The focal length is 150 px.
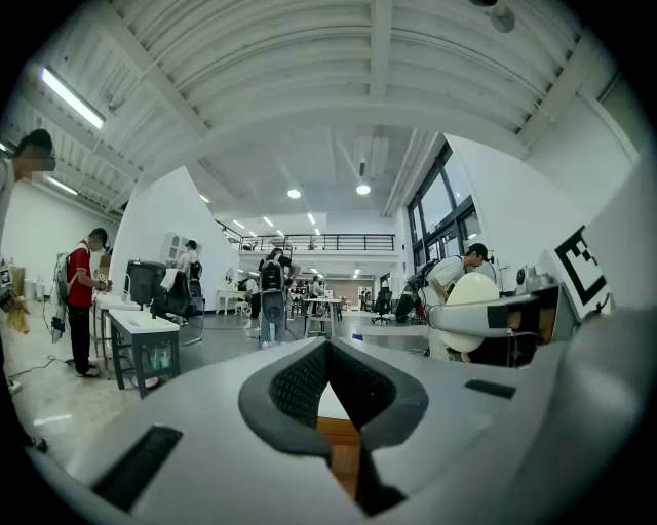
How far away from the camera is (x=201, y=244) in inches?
135.28

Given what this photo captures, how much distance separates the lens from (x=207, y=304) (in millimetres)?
3644

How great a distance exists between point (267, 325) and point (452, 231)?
4.38 m

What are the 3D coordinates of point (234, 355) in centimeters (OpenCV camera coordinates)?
(-114.6, 116.4, 160.0)

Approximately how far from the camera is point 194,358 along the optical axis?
123.7 centimetres

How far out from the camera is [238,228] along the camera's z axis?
866.7 cm

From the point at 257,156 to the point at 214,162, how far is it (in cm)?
191.3

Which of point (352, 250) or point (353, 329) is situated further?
point (352, 250)

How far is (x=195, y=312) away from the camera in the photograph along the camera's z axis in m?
1.72

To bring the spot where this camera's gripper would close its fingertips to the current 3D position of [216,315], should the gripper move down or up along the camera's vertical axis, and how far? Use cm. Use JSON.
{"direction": "down", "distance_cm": 145.0}

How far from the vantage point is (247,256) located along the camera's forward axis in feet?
22.94

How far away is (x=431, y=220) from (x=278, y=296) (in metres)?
4.71

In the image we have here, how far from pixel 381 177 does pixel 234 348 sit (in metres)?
6.57

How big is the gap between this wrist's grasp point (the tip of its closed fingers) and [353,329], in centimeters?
390.0

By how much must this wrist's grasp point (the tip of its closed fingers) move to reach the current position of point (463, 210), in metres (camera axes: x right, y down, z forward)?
(2.865, -1.136, 2.459)

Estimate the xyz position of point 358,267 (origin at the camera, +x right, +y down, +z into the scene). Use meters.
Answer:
(1.499, 0.242, 7.219)

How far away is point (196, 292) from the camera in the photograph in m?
2.25

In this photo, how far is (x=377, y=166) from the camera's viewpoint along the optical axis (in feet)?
16.04

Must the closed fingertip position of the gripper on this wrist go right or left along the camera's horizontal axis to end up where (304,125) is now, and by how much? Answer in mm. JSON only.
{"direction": "left", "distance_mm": 222}

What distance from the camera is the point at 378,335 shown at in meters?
3.04

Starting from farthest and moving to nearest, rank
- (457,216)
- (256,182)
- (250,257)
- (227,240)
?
(250,257)
(256,182)
(227,240)
(457,216)

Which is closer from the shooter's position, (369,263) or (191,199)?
(191,199)

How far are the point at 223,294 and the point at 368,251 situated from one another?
221.44 inches

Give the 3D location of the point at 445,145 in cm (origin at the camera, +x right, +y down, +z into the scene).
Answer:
(299.2, -297.3, 281.5)

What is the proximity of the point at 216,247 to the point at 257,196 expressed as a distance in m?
4.01

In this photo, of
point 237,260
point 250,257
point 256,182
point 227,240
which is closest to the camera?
point 227,240
